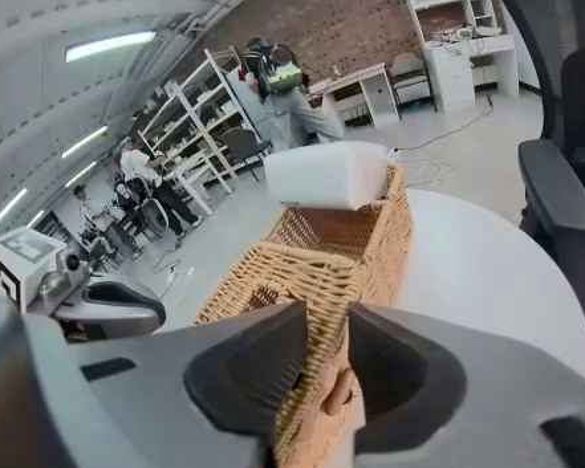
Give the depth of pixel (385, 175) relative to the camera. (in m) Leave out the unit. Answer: 0.19
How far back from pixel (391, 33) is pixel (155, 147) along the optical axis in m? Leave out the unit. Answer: 2.45
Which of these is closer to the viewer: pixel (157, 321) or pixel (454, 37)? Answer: pixel (157, 321)
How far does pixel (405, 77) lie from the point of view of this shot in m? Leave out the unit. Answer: 1.87
